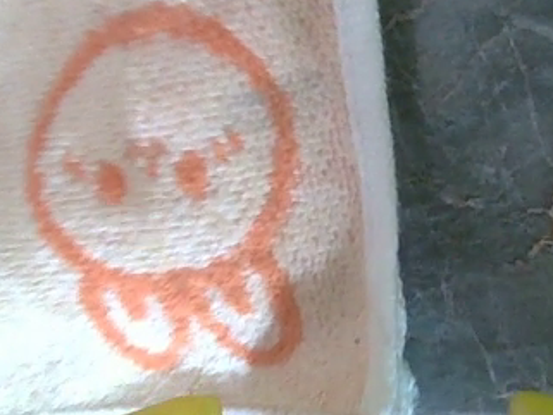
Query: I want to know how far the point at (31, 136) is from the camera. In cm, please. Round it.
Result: 13 cm
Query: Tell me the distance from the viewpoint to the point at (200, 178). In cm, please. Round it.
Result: 12 cm
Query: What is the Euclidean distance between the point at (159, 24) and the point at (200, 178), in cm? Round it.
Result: 3 cm
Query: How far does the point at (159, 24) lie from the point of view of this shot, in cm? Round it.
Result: 12 cm
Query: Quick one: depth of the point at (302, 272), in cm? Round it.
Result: 12 cm
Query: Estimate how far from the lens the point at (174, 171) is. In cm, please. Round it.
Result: 12 cm
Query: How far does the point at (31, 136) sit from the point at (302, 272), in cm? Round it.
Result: 6 cm
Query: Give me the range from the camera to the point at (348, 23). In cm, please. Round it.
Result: 10 cm
